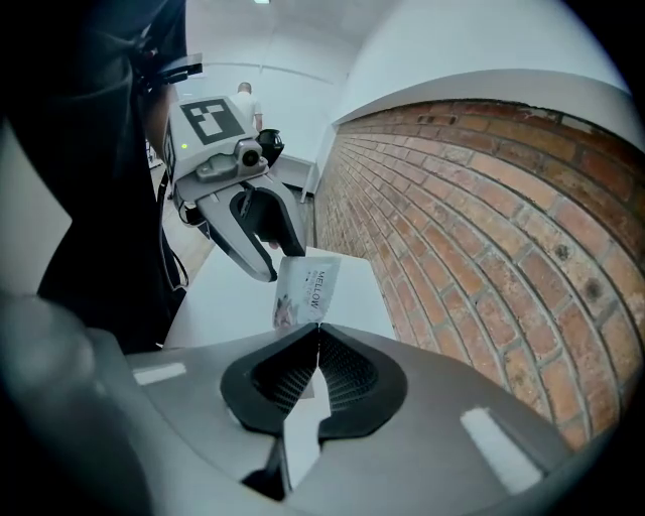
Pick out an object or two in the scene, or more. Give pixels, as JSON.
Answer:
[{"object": "small white packet", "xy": [305, 291]}]

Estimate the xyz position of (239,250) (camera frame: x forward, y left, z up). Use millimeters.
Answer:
(120, 70, 2)

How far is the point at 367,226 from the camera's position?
737mm

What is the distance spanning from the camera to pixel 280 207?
15.8 centimetres

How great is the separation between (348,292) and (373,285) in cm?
12.7

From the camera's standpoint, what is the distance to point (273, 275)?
0.13 metres

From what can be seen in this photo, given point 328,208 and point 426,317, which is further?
point 328,208

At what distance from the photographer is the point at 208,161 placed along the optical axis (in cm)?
10.9

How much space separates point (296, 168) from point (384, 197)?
2.51 meters

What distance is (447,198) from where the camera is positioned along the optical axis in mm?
331

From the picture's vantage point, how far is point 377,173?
2.374ft

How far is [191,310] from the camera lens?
0.946ft

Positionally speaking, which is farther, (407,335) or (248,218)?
(407,335)

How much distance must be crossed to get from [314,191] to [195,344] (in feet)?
9.69

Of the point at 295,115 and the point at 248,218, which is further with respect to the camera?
the point at 295,115

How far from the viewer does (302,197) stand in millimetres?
2653

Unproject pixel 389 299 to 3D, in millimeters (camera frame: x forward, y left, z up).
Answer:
(485, -235, -164)

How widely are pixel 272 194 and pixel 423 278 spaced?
1.396 feet
